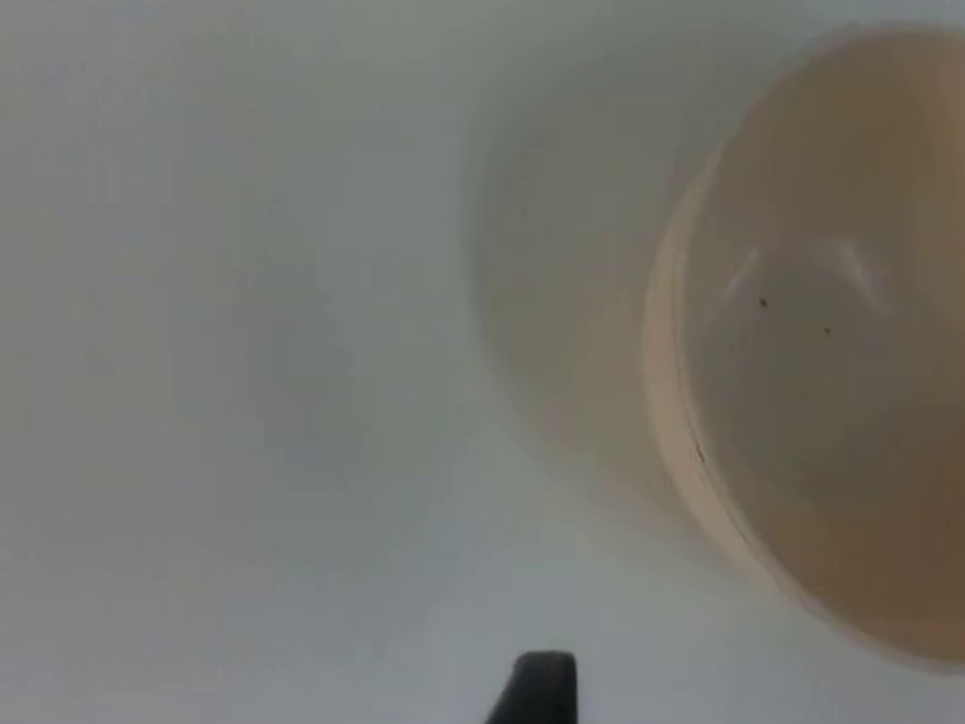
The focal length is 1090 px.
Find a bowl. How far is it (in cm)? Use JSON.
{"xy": [896, 334], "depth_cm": 31.9}
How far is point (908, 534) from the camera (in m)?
0.296
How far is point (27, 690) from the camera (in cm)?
22.9
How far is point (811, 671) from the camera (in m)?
0.301
